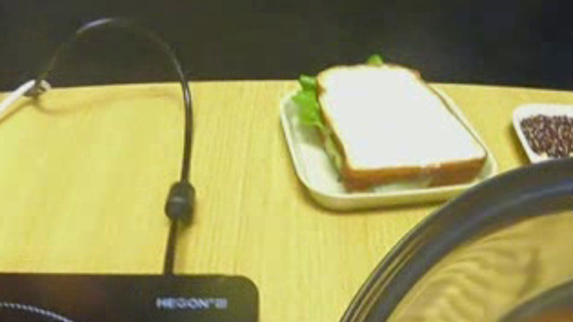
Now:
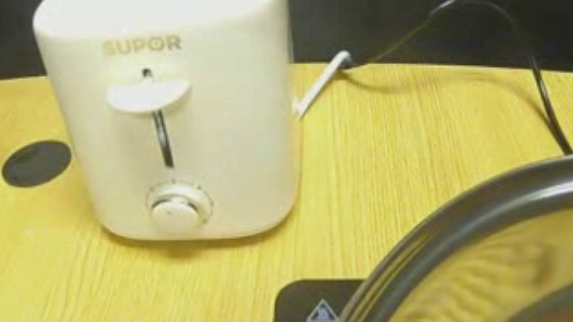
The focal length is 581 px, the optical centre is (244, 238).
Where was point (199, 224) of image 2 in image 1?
out of view
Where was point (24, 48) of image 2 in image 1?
out of view
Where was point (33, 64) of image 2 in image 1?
out of view
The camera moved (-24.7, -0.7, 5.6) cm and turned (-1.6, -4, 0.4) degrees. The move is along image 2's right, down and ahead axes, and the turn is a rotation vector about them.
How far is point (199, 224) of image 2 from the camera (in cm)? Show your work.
Same point in image 1: out of view, so can't triangulate
Depth ≈ 30.9 cm
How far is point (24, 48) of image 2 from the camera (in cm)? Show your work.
Same point in image 1: out of view, so can't triangulate
Depth ≈ 53.3 cm
